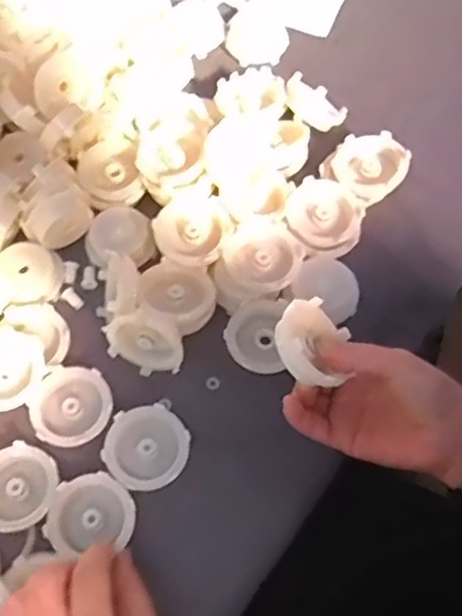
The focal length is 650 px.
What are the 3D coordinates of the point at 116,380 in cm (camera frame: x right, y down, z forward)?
(-8.2, 5.2, 46.3)

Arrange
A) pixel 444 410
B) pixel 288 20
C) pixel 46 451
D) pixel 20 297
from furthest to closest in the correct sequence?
pixel 288 20
pixel 20 297
pixel 46 451
pixel 444 410

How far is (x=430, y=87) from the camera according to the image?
550mm

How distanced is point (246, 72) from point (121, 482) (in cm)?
34.5

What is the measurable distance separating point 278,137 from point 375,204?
93 millimetres

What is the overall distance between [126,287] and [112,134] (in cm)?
13.6

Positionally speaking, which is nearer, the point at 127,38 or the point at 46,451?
the point at 46,451

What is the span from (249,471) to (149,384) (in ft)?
0.307

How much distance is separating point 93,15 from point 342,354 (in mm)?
391

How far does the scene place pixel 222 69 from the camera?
581 mm

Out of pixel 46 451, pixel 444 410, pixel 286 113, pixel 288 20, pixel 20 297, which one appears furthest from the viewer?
pixel 288 20

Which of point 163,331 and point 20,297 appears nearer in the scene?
point 163,331

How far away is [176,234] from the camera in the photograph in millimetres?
476

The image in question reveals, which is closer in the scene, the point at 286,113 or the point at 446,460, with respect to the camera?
the point at 446,460

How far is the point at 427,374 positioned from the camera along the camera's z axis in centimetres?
38.0

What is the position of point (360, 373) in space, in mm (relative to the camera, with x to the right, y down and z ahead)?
(75, 38, 380)

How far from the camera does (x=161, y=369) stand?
46.0cm

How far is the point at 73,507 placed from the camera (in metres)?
0.421

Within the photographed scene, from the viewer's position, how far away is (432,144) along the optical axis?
53.4cm

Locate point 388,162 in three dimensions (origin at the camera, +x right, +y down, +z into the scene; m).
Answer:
(0.122, -0.113, 0.508)

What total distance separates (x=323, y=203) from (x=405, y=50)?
0.538ft

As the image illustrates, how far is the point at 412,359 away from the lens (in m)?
0.383

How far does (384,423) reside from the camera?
384mm
